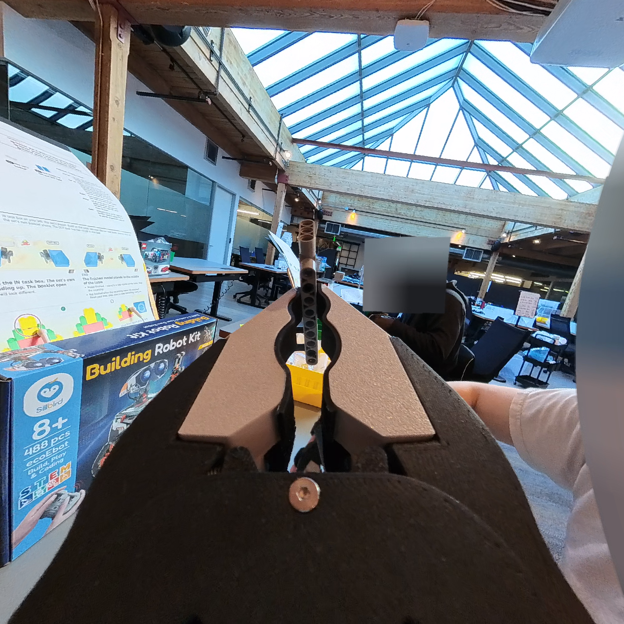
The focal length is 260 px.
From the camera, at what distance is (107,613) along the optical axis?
0.038m

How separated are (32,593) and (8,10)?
195.52 inches

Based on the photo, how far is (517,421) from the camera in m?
0.416

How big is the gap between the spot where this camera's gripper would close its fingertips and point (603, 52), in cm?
274.6

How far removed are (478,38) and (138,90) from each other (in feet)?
15.099

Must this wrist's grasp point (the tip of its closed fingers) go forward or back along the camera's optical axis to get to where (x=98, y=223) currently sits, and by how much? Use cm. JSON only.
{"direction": "forward", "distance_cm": 31.1}

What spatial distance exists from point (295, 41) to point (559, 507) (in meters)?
6.253

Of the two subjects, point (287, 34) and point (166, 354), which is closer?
point (166, 354)

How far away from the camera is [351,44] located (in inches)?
166.04

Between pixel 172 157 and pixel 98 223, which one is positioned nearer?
pixel 98 223

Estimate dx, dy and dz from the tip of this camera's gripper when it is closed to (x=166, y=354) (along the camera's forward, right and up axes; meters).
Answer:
(0.266, -0.232, -0.082)

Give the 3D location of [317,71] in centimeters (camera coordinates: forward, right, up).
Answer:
(479.9, 10.4, 440.6)

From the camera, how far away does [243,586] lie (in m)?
0.040

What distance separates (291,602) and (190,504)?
0.077ft

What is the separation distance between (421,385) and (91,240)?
565mm

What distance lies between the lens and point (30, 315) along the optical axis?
1.132ft

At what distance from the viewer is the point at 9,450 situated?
0.827 ft

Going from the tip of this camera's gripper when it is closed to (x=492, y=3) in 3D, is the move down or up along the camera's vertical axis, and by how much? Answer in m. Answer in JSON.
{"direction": "up", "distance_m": 2.020}

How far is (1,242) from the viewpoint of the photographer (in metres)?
0.324

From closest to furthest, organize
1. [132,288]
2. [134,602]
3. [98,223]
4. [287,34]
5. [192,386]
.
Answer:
[134,602] < [192,386] < [98,223] < [132,288] < [287,34]

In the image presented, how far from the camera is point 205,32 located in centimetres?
315.8

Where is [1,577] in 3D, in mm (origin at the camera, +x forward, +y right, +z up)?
(271, -322, -275)

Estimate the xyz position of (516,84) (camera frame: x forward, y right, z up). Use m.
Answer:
(4.346, 3.391, 3.785)

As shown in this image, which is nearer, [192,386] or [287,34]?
[192,386]

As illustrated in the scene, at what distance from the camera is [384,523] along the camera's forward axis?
0.152 ft

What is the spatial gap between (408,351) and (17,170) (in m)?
0.566

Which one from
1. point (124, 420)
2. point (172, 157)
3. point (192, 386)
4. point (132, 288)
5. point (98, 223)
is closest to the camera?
point (192, 386)
